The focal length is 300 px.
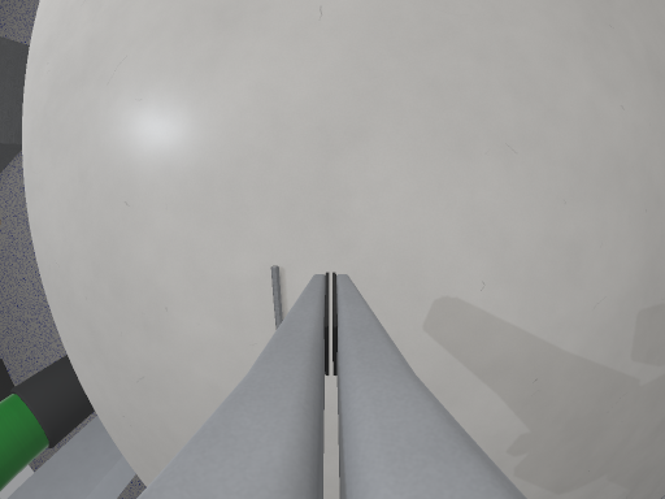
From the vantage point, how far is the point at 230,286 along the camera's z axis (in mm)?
145

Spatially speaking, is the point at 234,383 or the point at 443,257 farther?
the point at 234,383

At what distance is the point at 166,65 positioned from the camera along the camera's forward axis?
128 millimetres

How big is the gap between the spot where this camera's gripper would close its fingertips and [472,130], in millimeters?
98

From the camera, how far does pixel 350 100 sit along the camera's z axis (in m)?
0.12

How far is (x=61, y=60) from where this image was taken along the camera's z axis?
13.2cm

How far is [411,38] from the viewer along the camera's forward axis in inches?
4.55

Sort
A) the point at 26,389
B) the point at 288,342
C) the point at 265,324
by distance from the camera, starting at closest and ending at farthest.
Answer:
the point at 288,342
the point at 265,324
the point at 26,389

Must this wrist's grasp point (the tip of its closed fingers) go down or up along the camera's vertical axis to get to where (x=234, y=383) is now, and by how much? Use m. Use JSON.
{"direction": "down", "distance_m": 0.063}

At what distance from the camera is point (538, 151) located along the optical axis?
0.389 feet

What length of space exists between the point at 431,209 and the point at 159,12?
197 mm

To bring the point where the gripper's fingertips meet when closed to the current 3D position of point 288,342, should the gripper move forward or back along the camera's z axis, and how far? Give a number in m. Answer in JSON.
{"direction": "back", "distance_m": 0.037}

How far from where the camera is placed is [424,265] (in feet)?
0.44

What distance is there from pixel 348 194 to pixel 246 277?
6.4 cm

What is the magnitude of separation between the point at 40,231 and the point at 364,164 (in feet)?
0.80

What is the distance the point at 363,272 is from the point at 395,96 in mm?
82

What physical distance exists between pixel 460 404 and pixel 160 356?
182 mm

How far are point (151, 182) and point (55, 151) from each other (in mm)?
108

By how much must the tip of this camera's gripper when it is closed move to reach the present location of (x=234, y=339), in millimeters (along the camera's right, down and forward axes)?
(-52, 33, 54)

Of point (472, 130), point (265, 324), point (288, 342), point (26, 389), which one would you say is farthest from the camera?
point (26, 389)

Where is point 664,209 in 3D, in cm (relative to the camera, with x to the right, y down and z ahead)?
(22.1, -2.6, 11.1)

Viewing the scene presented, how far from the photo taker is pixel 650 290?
12.1 cm

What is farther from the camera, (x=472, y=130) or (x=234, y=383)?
(x=234, y=383)

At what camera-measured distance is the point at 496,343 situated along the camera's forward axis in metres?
0.14

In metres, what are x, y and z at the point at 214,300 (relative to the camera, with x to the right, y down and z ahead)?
(-0.061, 0.027, 0.148)

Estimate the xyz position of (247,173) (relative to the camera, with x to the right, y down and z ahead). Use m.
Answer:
(-0.040, -0.036, 0.135)
